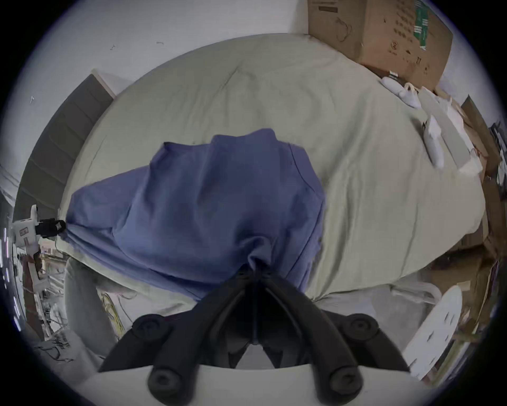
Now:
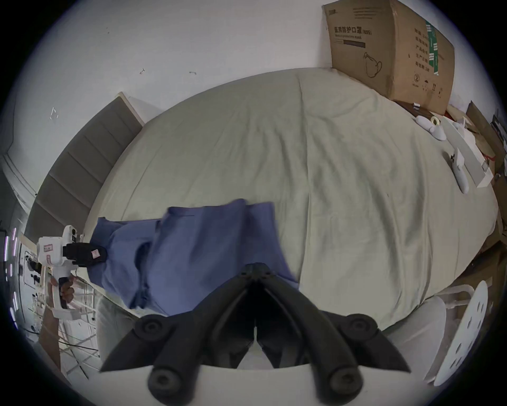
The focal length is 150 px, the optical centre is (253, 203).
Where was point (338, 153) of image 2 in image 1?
[247, 102]
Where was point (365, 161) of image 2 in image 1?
[276, 108]
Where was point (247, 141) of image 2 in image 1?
[174, 103]
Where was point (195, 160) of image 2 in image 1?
[134, 126]
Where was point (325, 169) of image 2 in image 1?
[224, 118]
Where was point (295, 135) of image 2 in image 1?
[214, 91]
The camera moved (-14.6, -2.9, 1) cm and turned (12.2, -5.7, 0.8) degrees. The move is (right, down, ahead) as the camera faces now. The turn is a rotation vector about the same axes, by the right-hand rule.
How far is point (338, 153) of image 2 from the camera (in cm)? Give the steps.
Match in image 1: (247, 102)
Lens distortion: too large to triangulate
Depth by eye ≈ 24.0 cm
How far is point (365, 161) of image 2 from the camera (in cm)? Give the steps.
Match in image 1: (276, 108)
Lens distortion: too large to triangulate
Depth by eye ≈ 21.6 cm
